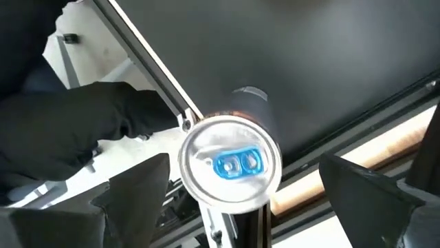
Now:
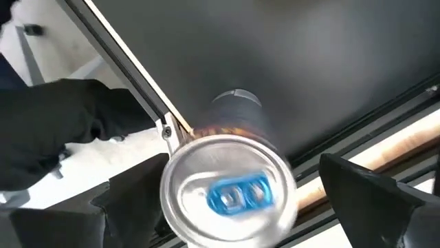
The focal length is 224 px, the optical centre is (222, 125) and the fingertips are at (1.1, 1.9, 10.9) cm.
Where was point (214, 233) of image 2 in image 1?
[218, 195]
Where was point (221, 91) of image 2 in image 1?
[233, 88]
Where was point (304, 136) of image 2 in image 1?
[308, 130]
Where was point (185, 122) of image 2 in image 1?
[201, 116]
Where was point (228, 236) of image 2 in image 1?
[228, 198]
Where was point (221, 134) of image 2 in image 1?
[223, 115]
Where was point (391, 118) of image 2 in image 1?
[393, 111]
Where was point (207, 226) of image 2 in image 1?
[213, 188]
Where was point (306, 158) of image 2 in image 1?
[309, 151]
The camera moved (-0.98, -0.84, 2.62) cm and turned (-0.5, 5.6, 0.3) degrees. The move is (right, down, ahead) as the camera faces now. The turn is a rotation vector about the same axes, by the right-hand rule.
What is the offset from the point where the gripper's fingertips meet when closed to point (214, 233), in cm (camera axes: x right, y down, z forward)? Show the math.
Match in image 1: (218, 195)
Lens distortion: small
Corrected for the turn = (218, 195) rotated by (0.5, -5.6, -0.3) degrees = (196, 193)
Parallax in y = 193 − 233 = -40 px
Pixels from centre = 193 − 125 = 68 px
Depth = (focal length × move down − pixels from centre × move ahead) ÷ parallax = (224 × (-0.84) − 68 × 2.62) ÷ (-40) = (-188.16 − 178.16) ÷ (-40) = -366.32 ÷ (-40) = 9.2 cm
Right of the camera = (x − centre x) × depth ÷ focal length = (214 − 222) × 9.2 ÷ 224 = -0.3 cm
Down from the camera = (y − centre y) × depth ÷ focal length = (233 − 125) × 9.2 ÷ 224 = 4.4 cm
Offset = (right, down, depth) − fingertips = (-0.3, 4.4, 9.2) − (1.1, 1.9, 10.9) = (-1.4, 2.5, -1.7) cm
Between the fingers? no
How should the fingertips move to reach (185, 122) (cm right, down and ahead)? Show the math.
Match in image 1: (201, 116)
Lens distortion: small
Corrected for the turn = (201, 116) rotated by (0.5, -5.6, -0.3) degrees = (179, 114)
Parallax in y = 114 − 122 = -8 px, too small to triangulate
Depth ≈ 22.5 cm
Right of the camera = (x − centre x) × depth ÷ focal length = (185 − 222) × 22.5 ÷ 224 = -3.7 cm
Down from the camera = (y − centre y) × depth ÷ focal length = (122 − 125) × 22.5 ÷ 224 = -0.3 cm
Offset = (right, down, depth) − fingertips = (-3.7, -0.3, 22.5) − (1.1, 1.9, 10.9) = (-4.8, -2.2, 11.6) cm
Between the fingers? no
